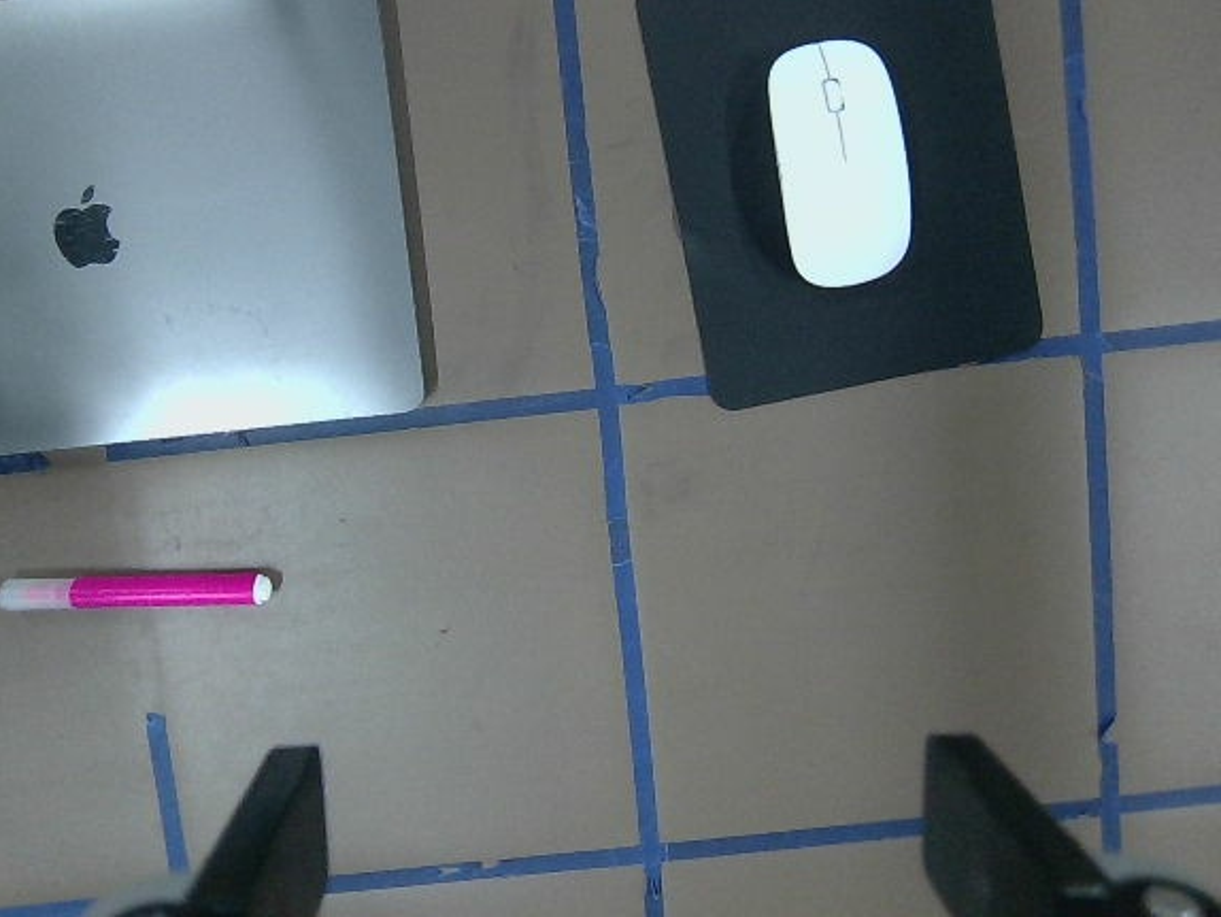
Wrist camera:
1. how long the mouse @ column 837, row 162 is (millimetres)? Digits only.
113
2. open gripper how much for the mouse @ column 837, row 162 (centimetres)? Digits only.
5.7
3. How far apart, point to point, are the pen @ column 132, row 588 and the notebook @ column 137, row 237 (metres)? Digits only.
0.173
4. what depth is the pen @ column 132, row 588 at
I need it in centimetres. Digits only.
49.1
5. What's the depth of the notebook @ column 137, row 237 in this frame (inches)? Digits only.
18.9
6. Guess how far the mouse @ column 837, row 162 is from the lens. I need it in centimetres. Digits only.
45.4
